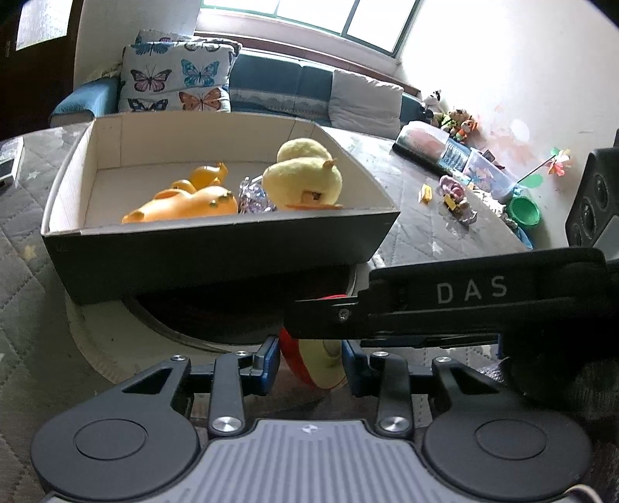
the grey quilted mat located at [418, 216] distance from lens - 40cm
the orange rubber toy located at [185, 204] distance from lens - 18cm
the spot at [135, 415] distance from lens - 6cm
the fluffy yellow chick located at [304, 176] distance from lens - 21cm
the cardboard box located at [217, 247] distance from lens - 18cm
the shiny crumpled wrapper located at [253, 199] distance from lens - 24cm
